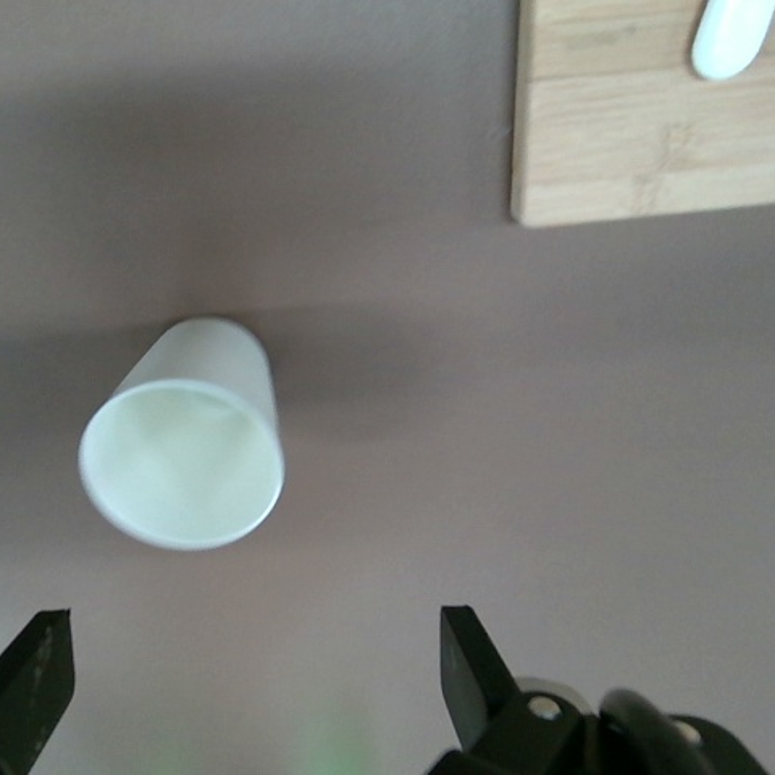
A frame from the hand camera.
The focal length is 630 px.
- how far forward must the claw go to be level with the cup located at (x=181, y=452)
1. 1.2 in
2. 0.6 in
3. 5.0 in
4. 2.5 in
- 3
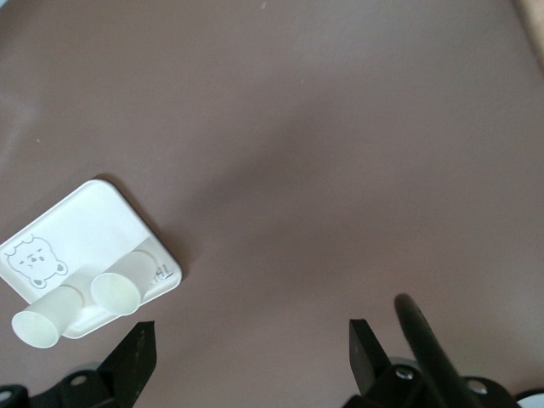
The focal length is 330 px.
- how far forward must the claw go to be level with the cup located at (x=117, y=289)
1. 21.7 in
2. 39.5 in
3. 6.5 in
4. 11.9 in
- 4
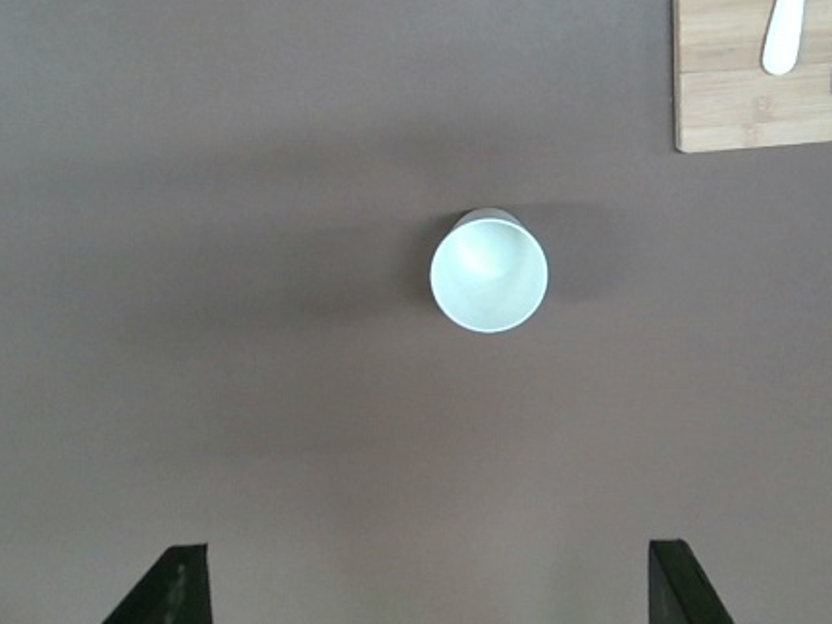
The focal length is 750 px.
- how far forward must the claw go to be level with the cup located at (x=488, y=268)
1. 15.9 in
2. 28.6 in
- 1
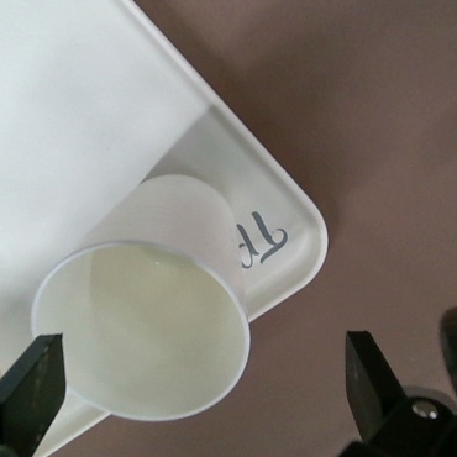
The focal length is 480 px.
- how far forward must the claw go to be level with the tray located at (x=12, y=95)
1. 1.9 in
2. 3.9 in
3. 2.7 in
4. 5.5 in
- 3
